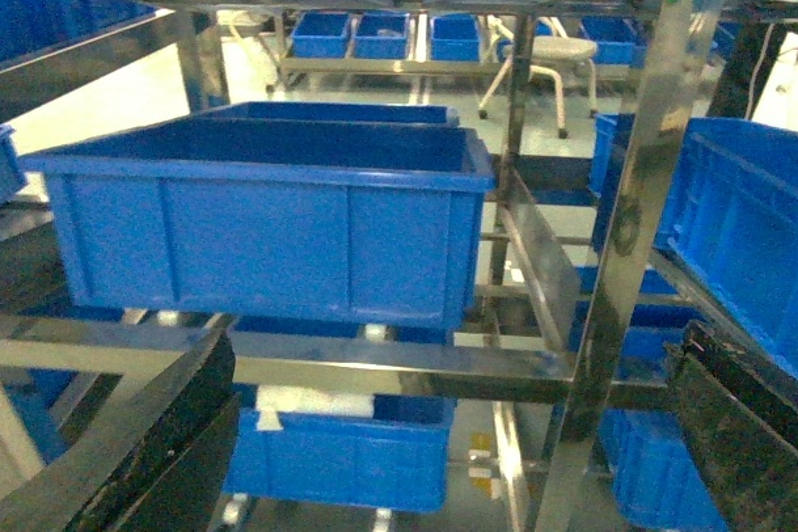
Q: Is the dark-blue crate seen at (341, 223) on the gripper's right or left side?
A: Left.
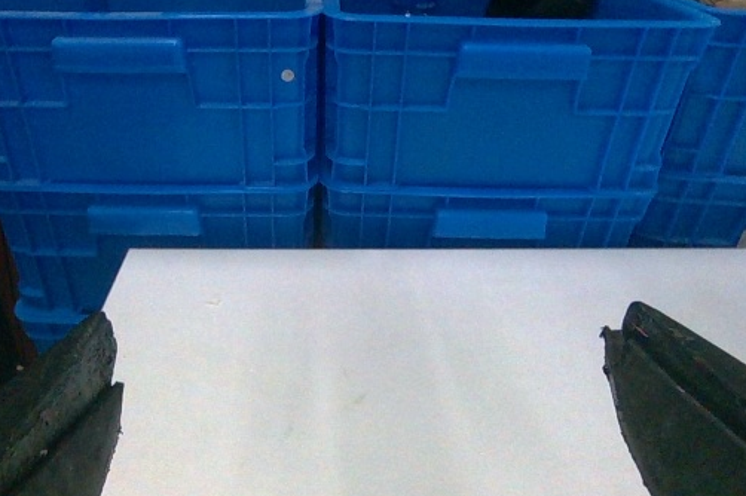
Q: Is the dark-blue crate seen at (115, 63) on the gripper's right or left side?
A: Left.
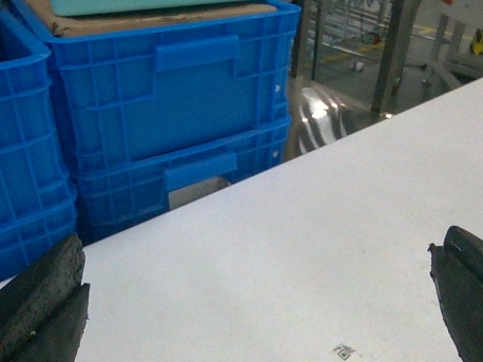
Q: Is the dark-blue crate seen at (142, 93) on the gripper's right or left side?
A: Left.
